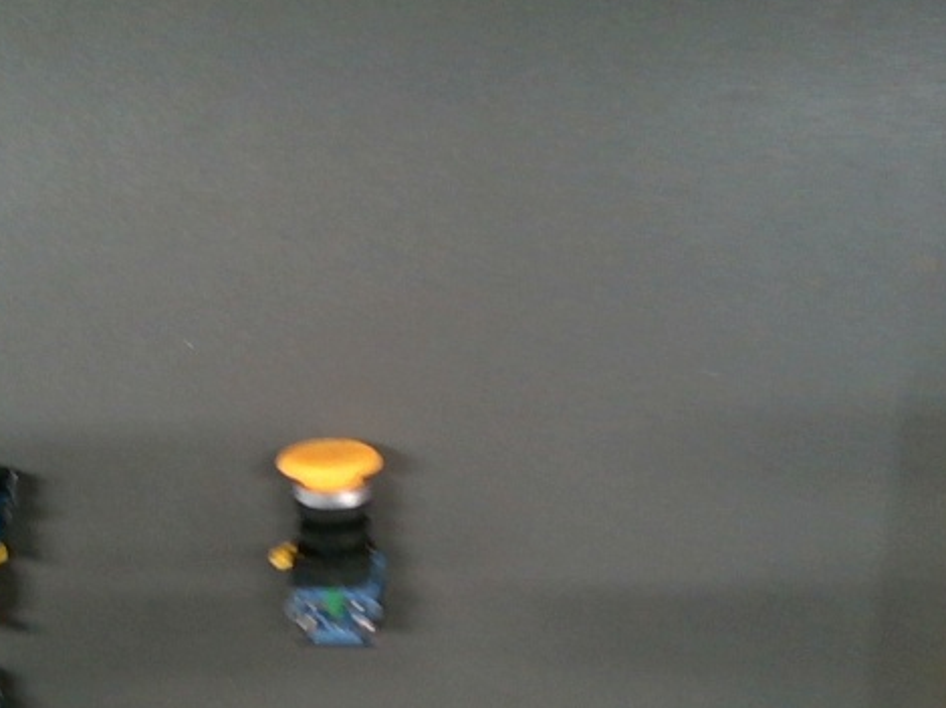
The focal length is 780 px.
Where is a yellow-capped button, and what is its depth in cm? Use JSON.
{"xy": [317, 464], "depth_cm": 30.0}
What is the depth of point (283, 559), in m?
0.314
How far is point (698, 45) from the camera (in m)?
0.271
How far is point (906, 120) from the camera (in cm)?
27.0
